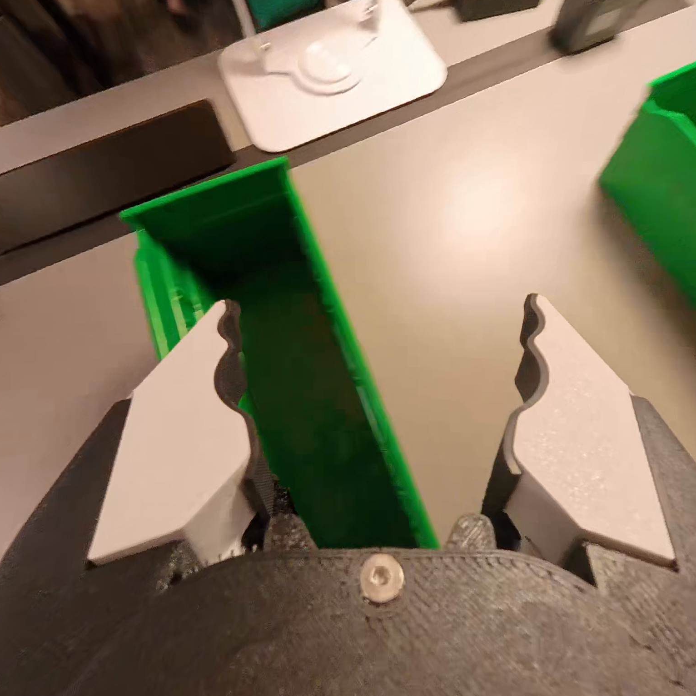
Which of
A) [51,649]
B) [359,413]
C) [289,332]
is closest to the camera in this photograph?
[51,649]

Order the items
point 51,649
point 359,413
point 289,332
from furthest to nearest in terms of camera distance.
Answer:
point 289,332 → point 359,413 → point 51,649

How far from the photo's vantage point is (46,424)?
0.349m

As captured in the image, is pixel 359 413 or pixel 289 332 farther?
pixel 289 332

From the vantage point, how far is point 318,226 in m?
0.367

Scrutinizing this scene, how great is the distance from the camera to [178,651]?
0.156 ft

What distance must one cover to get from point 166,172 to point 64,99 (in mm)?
1719

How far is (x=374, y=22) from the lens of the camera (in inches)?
15.92

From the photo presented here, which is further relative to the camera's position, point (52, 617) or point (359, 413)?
point (359, 413)

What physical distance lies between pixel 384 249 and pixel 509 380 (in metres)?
0.170

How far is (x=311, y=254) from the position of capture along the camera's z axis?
9.16 inches

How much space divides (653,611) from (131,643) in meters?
0.068

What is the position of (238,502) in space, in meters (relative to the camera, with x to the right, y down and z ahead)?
(-0.020, 0.029, 0.072)

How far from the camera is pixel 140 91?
0.428 metres

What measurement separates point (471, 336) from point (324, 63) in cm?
34.7

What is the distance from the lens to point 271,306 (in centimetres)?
34.9

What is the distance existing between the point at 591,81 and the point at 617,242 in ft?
0.657

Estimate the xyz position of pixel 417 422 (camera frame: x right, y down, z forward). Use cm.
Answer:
(6.1, 6.4, 31.5)

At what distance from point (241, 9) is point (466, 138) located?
260 mm

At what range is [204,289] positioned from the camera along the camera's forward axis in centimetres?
29.6

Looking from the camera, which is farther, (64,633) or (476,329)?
(476,329)

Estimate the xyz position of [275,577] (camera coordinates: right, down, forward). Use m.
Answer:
(-0.010, 0.031, 0.053)

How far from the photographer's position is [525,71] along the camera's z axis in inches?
15.10
